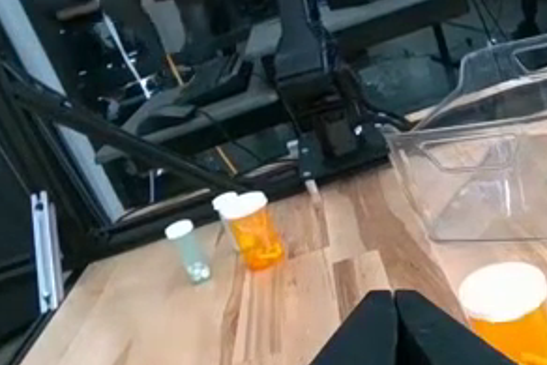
the white cap at column 502, row 291 measured width:
4.5 centimetres
lens-to-white cap at column 502, row 291 distance:
31.8 centimetres
